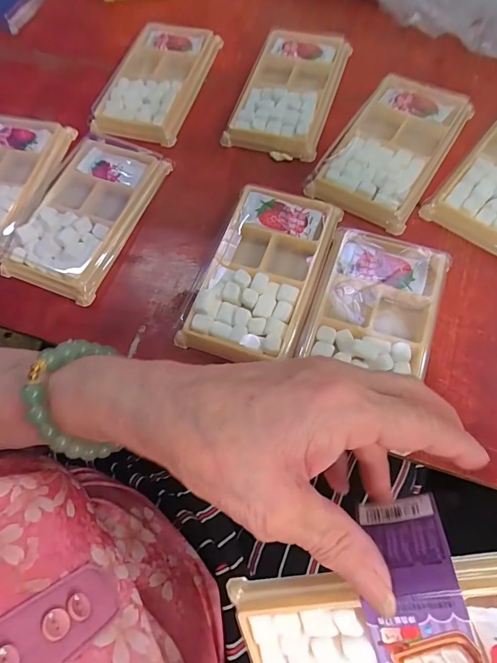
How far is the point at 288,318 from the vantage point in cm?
24.8

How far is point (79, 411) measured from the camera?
15.5 cm

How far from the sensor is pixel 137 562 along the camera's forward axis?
25.6 cm

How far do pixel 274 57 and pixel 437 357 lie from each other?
1.006 feet

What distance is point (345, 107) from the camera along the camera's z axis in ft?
1.081

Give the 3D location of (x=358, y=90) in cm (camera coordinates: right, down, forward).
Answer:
(9.8, -21.5, 33.5)

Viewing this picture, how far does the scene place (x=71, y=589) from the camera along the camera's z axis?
19.7cm

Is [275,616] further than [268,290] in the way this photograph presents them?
No

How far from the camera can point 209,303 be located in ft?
0.828

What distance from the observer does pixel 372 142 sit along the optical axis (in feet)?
0.967

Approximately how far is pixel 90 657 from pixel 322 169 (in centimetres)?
33.2

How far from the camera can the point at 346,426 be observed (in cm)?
13.8

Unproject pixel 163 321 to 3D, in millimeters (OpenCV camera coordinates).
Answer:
(-60, -7, 263)

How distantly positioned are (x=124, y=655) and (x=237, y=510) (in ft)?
0.419

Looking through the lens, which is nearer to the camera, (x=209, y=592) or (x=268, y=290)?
(x=268, y=290)

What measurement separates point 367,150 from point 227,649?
1.271 feet

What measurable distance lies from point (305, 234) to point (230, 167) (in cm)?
9.7

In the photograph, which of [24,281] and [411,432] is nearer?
[411,432]

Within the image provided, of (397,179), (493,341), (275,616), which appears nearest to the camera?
(275,616)

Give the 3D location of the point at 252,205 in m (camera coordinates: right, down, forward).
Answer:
(0.003, -0.095, 0.283)

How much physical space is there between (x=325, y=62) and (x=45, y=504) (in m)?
0.409

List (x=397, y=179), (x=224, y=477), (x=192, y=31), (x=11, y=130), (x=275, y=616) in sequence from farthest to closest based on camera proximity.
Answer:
1. (x=192, y=31)
2. (x=11, y=130)
3. (x=397, y=179)
4. (x=275, y=616)
5. (x=224, y=477)

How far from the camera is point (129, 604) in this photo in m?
0.214
